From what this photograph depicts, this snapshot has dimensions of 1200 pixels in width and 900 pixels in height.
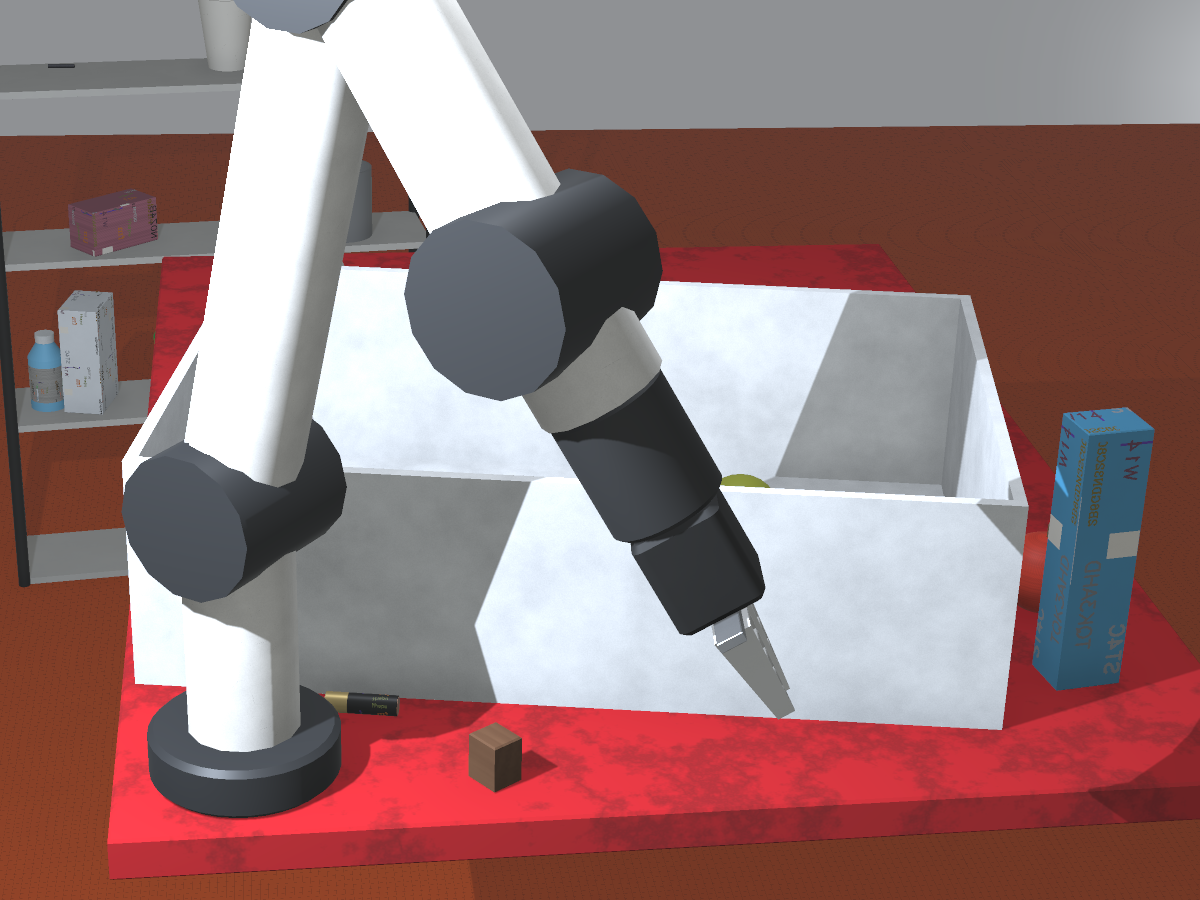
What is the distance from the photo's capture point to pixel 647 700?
157.2 centimetres

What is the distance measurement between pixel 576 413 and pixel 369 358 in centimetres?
75.6

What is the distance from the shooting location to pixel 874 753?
60.39 inches

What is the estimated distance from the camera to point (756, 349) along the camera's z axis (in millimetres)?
1882

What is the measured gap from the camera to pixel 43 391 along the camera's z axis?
143.07 inches

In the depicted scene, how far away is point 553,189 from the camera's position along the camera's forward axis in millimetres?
1172

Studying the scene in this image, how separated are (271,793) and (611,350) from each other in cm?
43.4

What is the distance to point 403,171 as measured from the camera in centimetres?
118.4

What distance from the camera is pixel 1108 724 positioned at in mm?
1578

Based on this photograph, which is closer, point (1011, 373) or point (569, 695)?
point (569, 695)

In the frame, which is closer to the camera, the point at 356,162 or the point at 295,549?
the point at 356,162

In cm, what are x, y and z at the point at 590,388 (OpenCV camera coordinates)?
(-0.5, -3.1, 116.5)

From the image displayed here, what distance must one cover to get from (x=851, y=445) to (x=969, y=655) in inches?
15.60

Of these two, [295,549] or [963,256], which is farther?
[963,256]

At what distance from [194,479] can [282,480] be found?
0.055m

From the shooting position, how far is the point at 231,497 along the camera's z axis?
134.6 cm

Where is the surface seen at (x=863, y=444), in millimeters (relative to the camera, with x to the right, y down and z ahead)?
(220, -5, 1911)

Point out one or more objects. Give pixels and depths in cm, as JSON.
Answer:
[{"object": "block", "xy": [495, 757], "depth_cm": 146.4}]
